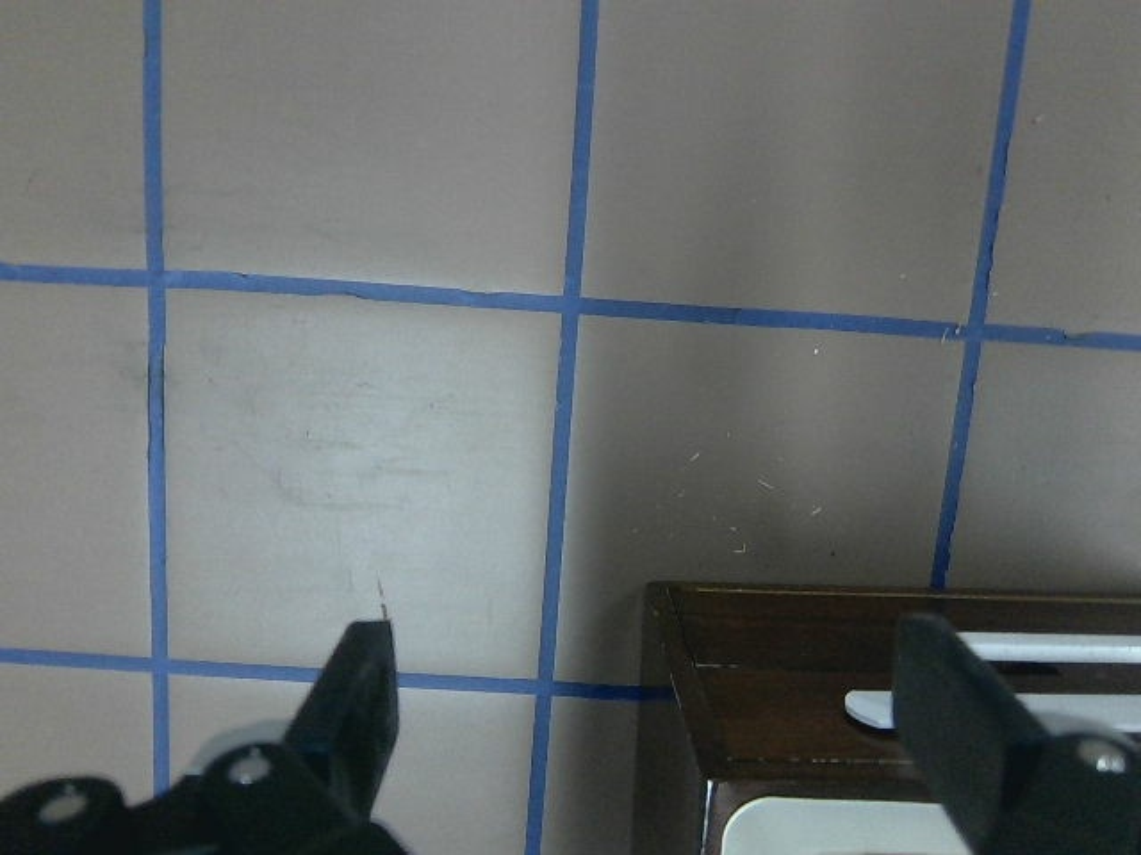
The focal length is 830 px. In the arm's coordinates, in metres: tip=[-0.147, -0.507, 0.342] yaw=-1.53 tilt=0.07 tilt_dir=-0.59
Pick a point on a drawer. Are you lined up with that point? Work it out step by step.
Drawer: at (801, 668)
Where the gripper would land: (595, 405)
Error right in the image ≈ 0.096 m
Error up in the image ≈ -0.120 m
Image right, in the arm's axes = (cos(yaw), sin(yaw)) = (cos(-1.53), sin(-1.53)) = (0.041, -0.999)
Image up, in the arm's axes = (-sin(yaw), cos(yaw)) = (0.999, 0.041)
Move = error right * image right + error up * image up = 0.096 * (0.041, -0.999) + (-0.120) * (0.999, 0.041) = (-0.116, -0.101) m
Target = tip + move = (-0.147, -0.507) + (-0.116, -0.101) = (-0.263, -0.608) m
Distance to move = sqrt((-0.116)^2 + (-0.101)^2) = 0.154 m
Lined up (within 0.02 m)? 0.154 >= 0.02, so no
